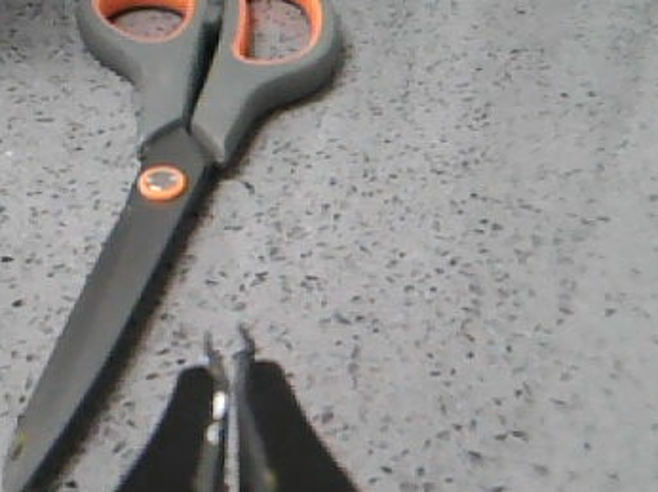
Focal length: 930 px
The spot at (569, 18) lies at roughly thirty centimetres from the camera.
The distance between the camera and the spot at (0, 90) comes out to twenty-five centimetres.
The distance from the camera to the spot at (196, 219) is twenty-one centimetres.
The spot at (569, 18) and the spot at (434, 371) sit about sixteen centimetres from each other.
The spot at (139, 426) appears at a camera distance of seventeen centimetres.
Along the camera's viewing axis, the spot at (563, 411) is seventeen centimetres out.
The picture puts the spot at (52, 312) at a depth of nineteen centimetres.
The straight-line distance between the spot at (0, 90) and the spot at (52, 312) is nine centimetres.
